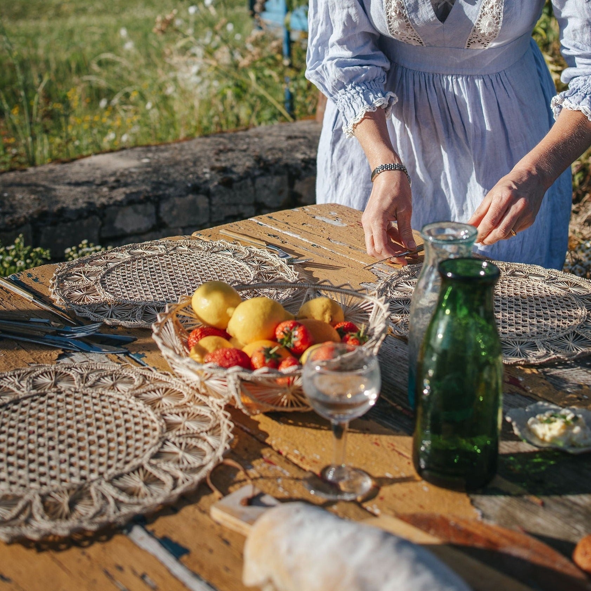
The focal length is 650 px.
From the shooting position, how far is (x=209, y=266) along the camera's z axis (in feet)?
5.34

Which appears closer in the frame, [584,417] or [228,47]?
[584,417]

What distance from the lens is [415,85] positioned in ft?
6.31

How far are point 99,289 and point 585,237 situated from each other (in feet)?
8.90

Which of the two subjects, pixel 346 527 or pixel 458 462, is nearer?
pixel 346 527

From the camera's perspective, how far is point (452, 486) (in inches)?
34.6

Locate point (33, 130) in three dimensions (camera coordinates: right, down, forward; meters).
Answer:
(-1.93, -1.21, 4.77)

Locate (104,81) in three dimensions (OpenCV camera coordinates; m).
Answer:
(-1.59, -1.78, 5.40)

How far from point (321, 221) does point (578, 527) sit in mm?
1293

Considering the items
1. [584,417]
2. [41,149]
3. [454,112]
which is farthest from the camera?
[41,149]

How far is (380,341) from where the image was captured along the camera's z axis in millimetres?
1054

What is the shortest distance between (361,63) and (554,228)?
0.83m

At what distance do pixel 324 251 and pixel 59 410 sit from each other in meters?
0.89

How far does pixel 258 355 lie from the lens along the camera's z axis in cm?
102

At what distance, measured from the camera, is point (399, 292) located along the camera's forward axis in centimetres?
146

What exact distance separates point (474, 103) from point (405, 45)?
262 mm

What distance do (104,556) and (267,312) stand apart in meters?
0.47

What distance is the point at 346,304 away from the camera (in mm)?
1346

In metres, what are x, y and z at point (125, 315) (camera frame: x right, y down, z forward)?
(-0.36, 0.04, 1.37)

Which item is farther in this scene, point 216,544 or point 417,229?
point 417,229

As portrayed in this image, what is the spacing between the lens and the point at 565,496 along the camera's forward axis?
88 centimetres

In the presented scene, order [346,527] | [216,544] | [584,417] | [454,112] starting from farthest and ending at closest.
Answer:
1. [454,112]
2. [584,417]
3. [216,544]
4. [346,527]

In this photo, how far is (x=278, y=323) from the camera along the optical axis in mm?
1105
